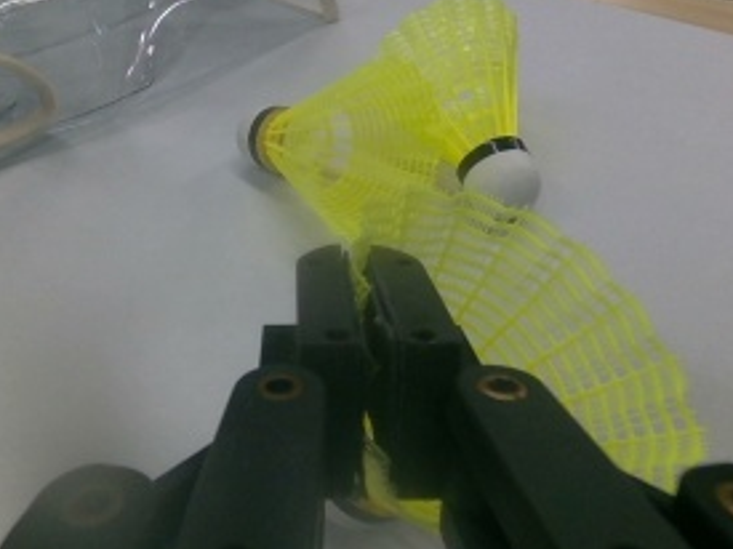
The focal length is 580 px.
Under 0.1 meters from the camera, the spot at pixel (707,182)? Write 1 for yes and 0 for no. 0
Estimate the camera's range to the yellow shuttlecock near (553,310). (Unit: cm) 17.7 centimeters
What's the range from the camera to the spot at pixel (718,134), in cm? 25.9 centimeters
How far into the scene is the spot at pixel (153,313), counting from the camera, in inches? 7.6 inches
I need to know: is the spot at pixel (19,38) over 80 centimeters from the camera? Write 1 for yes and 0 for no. 0
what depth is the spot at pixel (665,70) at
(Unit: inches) 11.6 inches
